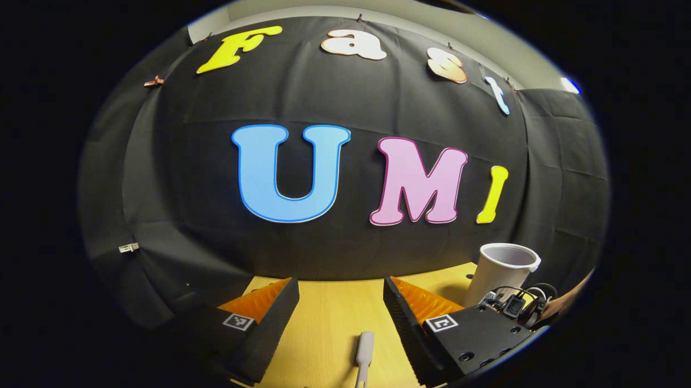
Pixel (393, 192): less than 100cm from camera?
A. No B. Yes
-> B
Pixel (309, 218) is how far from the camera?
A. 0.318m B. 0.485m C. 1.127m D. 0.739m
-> B
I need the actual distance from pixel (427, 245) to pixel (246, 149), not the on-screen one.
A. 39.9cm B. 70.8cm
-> B
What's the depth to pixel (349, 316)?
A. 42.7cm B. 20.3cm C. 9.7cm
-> A
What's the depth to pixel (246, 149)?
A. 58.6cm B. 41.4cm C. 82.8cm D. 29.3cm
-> B
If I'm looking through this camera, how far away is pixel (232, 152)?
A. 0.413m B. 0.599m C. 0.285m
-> A
